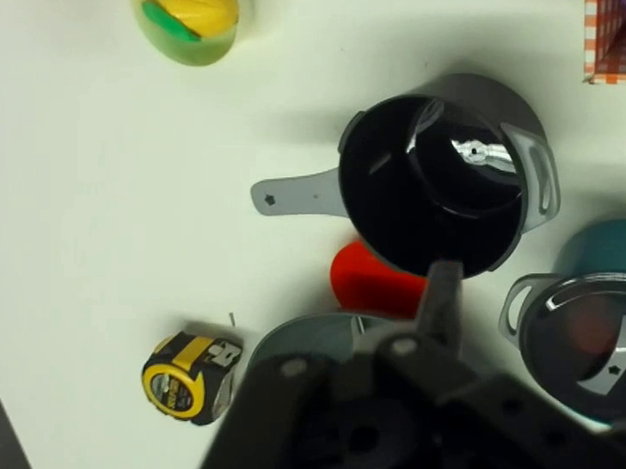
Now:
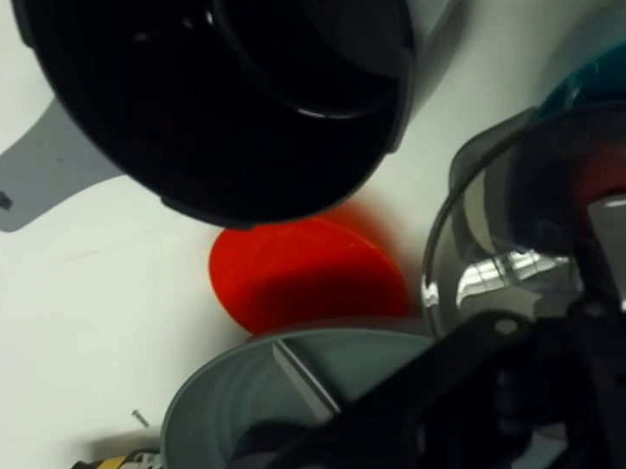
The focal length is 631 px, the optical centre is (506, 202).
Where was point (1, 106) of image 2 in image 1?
[255, 118]
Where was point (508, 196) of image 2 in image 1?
[536, 312]
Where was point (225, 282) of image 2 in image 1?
[340, 266]
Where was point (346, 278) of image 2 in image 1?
[413, 293]
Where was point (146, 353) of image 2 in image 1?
[260, 282]
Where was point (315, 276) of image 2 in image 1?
[395, 284]
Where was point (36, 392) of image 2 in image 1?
[171, 277]
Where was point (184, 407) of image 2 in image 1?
[284, 329]
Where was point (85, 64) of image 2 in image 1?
[356, 164]
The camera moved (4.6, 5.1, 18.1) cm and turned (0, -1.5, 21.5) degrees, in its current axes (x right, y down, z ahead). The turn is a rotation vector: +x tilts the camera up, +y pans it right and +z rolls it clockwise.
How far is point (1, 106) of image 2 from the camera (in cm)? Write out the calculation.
In image 1: (255, 118)
Lens distortion: small
Without the rotation = (255, 118) rotated by (0, 1.5, -21.5) degrees = (260, 213)
Parallax in x = 260 − 1 = 259 px
Pixels from centre = 260 − 506 = -246 px
Depth = (focal length × move right − pixels from centre × move ahead) ÷ parallax = (631 × 4.6 − (-246) × 18.1) ÷ 259 = (2902.6 − (-4452.6)) ÷ 259 = 7355.2 ÷ 259 = 28.4 cm
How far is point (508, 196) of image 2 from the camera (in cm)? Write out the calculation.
In image 1: (536, 312)
Lens distortion: small
Without the rotation = (536, 312) rotated by (0, 1.5, -21.5) degrees = (591, 291)
Parallax in y = 291 − 196 = 95 px
Pixels from centre = 291 − 202 = 89 px
Depth = (focal length × move down − pixels from centre × move ahead) ÷ parallax = (631 × 5.1 − 89 × 18.1) ÷ 95 = (3218.1 − 1610.9) ÷ 95 = 1607.2 ÷ 95 = 16.9 cm
